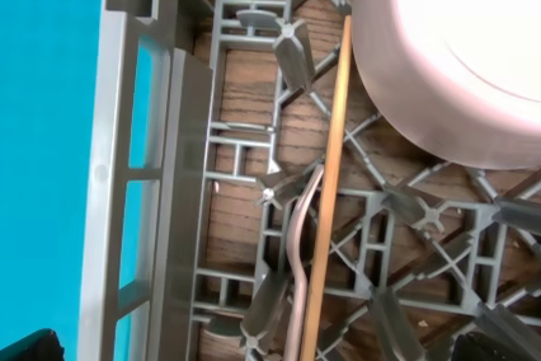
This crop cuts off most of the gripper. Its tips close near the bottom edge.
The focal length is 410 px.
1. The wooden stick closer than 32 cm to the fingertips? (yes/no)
Yes
